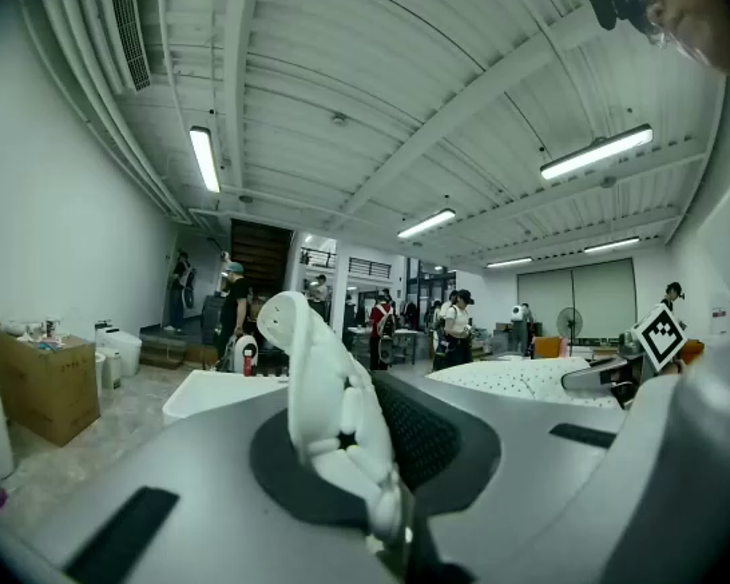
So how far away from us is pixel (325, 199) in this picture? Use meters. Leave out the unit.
3.05
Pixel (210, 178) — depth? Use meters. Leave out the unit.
1.81
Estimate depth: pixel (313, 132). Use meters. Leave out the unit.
1.66
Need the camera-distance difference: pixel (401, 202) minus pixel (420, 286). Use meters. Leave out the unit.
-2.69
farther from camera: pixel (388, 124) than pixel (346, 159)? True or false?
false
